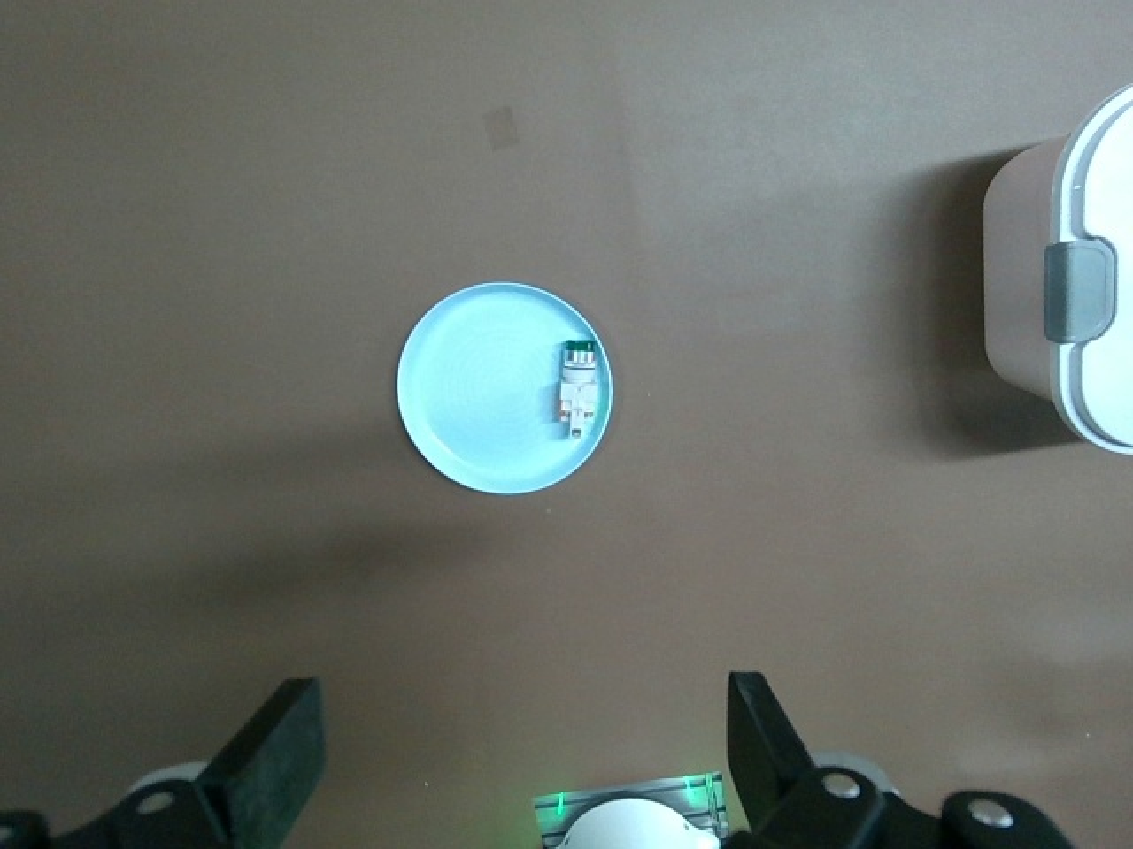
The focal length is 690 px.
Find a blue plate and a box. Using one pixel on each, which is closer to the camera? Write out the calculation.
Blue plate: pixel (478, 390), depth ≈ 60.1 cm
Box: pixel (1091, 283), depth ≈ 43.3 cm
Depths: 43.3 < 60.1
Closer to the camera: box
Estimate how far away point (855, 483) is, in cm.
62.4
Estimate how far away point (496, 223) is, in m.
0.57
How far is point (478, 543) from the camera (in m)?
0.64
